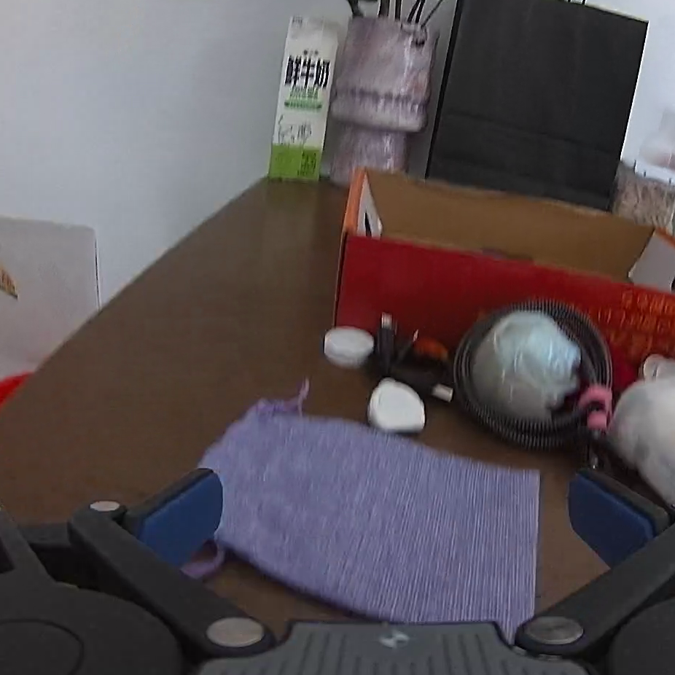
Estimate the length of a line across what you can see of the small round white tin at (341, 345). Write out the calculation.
Actual size ≈ 2.9 cm
Endpoints: (324, 343), (372, 350)
Apparent size = sqrt((372 - 324)^2 + (350 - 343)^2) = 49 px
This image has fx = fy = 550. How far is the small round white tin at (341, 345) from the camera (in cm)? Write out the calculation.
Depth = focal length * actual size / apparent size = 550 * 2.9 / 49 = 32.6 cm
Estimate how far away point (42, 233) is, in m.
0.880
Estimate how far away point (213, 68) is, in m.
0.749
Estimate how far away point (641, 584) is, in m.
0.069
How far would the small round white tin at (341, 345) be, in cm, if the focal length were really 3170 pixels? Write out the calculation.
Depth = focal length * actual size / apparent size = 3170 * 2.9 / 49 = 187.6 cm
